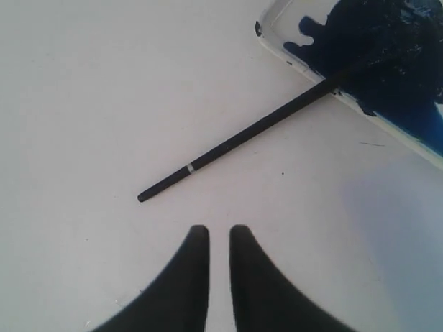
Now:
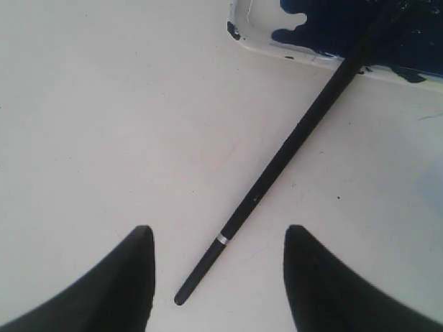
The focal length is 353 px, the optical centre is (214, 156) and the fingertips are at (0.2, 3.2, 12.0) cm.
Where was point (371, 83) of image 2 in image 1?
[338, 104]
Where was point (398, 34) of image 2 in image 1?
[369, 77]
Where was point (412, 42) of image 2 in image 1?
[377, 87]
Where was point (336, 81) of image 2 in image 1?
[313, 92]
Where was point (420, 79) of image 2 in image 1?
[372, 114]
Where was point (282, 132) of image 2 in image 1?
[261, 113]
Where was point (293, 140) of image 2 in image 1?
[265, 121]
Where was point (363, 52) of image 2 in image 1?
[340, 79]
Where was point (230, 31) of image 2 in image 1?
[255, 28]
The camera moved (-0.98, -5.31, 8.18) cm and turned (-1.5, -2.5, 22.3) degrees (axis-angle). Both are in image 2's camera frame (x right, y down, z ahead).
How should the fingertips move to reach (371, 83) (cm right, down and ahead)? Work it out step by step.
In image 1: (338, 104)
Lens distortion: small
Corrected for the turn = (338, 104) rotated by (1.5, 2.5, -22.3) degrees = (324, 47)
Shift in x = 324 − 371 = -47 px
Pixels from centre = 324 − 214 = 110 px
Depth = (focal length × move right − pixels from centre × move ahead) ÷ shift = (353 × (-0.98) − 110 × 8.18) ÷ (-47) = (-345.94 − 899.8) ÷ (-47) = -1245.74 ÷ (-47) = 26.5 cm
Right of the camera = (x − centre x) × depth ÷ focal length = (371 − 214) × 26.5 ÷ 353 = 11.8 cm
Down from the camera = (y − centre y) × depth ÷ focal length = (83 − 156) × 26.5 ÷ 353 = -5.5 cm
From the fingertips = (right, down, depth) − fingertips = (11.8, -5.5, 26.5) − (0.2, 3.2, 12.0) = (11.6, -8.7, 14.5) cm
Between the fingers? no
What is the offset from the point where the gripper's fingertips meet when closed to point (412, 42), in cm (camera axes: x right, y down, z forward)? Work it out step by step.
In image 1: (377, 87)
Lens distortion: small
Corrected for the turn = (377, 87) rotated by (1.5, 2.5, -22.3) degrees = (355, 15)
Shift in x = 355 − 412 = -57 px
Pixels from centre = 355 − 214 = 141 px
Depth = (focal length × move right − pixels from centre × move ahead) ÷ shift = (353 × (-0.98) − 141 × 8.18) ÷ (-57) = (-345.94 − 1153.38) ÷ (-57) = -1499.32 ÷ (-57) = 26.3 cm
Right of the camera ≈ 14.5 cm
Down from the camera ≈ -8.4 cm
From the fingertips = (right, down, depth) − fingertips = (14.5, -8.4, 26.3) − (0.2, 3.2, 12.0) = (14.3, -11.6, 14.3) cm
Between the fingers? no
